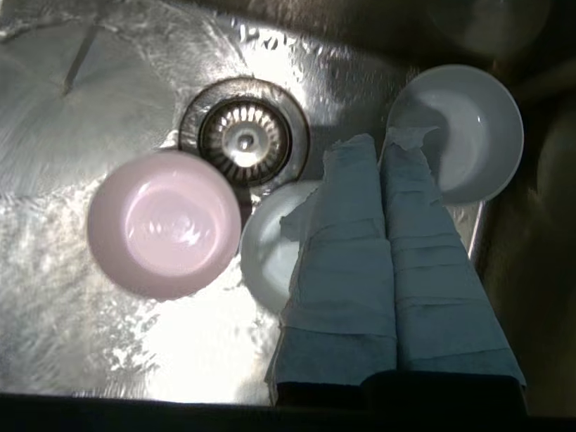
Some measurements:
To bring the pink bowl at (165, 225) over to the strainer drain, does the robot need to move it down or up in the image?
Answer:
up
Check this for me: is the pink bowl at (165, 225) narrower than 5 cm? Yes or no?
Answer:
No.
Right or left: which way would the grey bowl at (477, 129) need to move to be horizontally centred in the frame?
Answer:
left
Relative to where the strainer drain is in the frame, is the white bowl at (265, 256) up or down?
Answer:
down
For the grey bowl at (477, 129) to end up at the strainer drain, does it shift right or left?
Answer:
left
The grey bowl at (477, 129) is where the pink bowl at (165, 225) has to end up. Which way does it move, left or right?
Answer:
right
